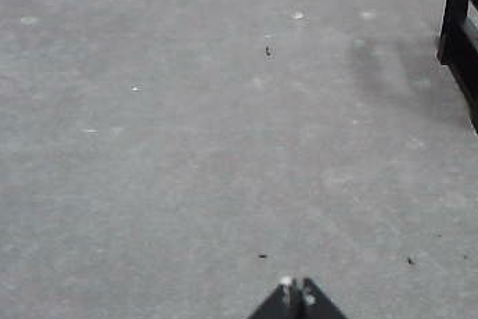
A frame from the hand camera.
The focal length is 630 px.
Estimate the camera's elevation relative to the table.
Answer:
21.3 centimeters.
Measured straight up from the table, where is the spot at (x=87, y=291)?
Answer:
0.0 centimeters.
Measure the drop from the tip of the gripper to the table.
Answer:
11.5 centimeters.
